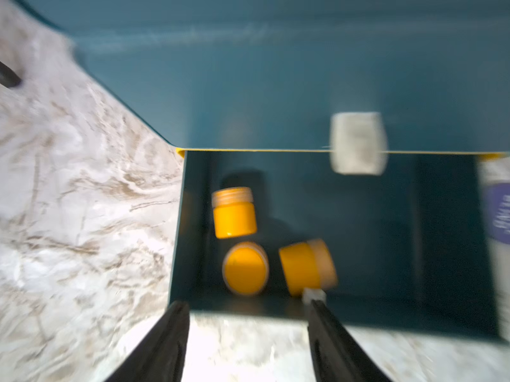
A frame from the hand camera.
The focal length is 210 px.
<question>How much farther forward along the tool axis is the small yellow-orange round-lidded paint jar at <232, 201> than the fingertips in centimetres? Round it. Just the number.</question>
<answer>8</answer>
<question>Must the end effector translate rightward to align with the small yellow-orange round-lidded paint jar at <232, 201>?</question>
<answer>nope</answer>
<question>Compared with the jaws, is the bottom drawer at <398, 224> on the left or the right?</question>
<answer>right</answer>
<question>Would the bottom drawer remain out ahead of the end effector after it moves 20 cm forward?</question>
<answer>nope</answer>
